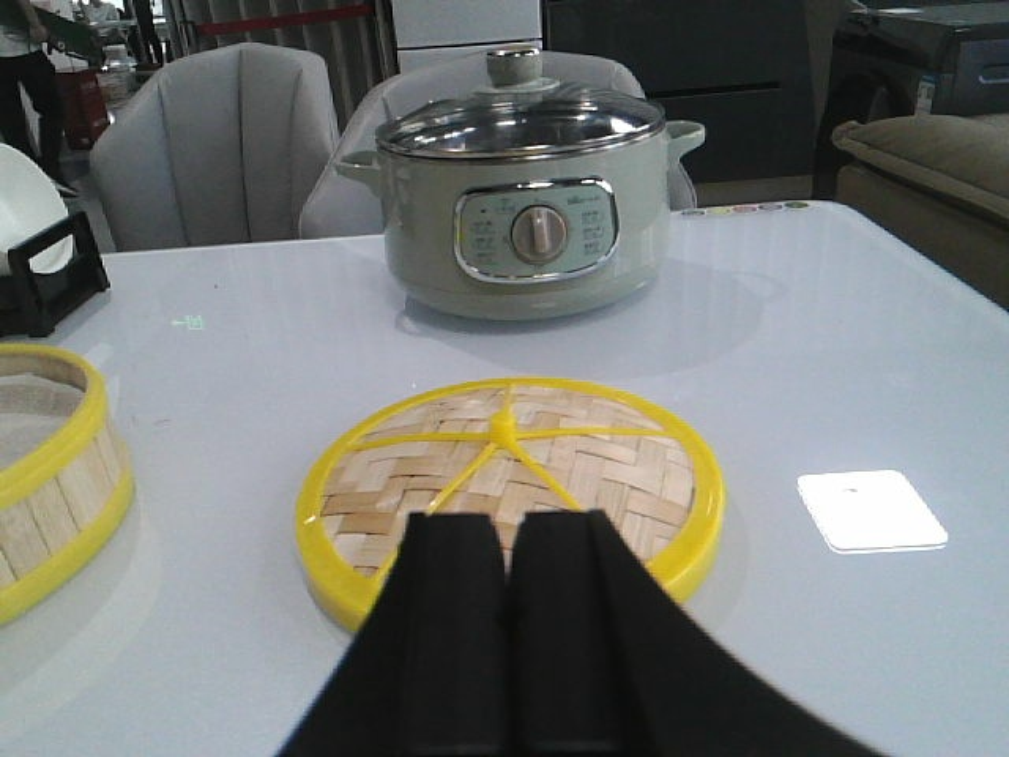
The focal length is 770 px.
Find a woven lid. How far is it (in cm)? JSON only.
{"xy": [521, 475], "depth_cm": 37.9}
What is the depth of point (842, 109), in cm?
208.9
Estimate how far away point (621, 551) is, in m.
0.10
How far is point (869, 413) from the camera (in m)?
0.47
